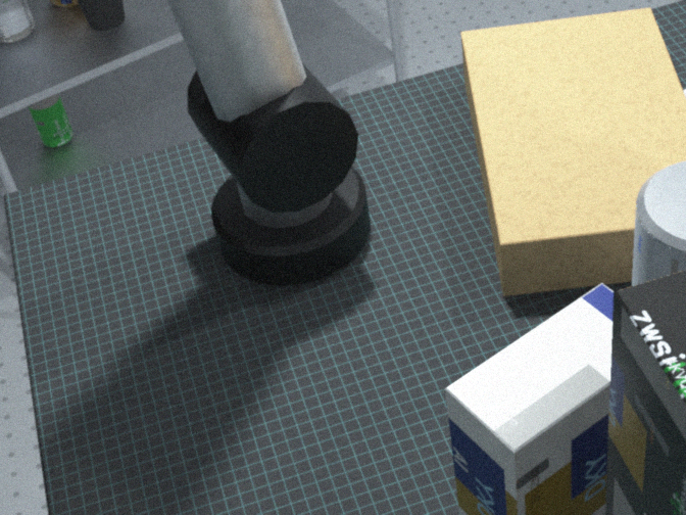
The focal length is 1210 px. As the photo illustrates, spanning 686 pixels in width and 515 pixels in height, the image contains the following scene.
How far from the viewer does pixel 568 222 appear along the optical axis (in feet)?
2.38

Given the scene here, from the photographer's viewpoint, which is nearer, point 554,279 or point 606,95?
point 554,279

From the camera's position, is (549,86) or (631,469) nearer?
(631,469)

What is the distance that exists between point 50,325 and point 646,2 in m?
1.98

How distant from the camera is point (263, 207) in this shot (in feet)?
2.40

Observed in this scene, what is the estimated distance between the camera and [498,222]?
73.3 centimetres

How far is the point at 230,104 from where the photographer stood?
704mm

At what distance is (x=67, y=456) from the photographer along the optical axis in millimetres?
709

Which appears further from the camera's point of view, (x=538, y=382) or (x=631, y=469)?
(x=538, y=382)

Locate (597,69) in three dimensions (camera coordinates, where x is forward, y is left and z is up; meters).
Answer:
(0.827, -0.174, 0.128)

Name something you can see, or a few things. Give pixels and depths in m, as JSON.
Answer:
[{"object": "box", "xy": [573, 141], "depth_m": 0.777}]

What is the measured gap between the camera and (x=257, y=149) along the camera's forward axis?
2.304 ft

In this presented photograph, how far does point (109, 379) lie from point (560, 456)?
1.134ft

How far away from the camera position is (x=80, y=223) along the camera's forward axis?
0.85 metres

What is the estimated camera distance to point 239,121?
70.8 centimetres

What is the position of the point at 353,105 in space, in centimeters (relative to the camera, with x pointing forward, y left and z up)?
(91.0, -0.8, 11.4)

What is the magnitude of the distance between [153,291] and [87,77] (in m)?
1.08

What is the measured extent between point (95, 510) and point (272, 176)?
0.22 m
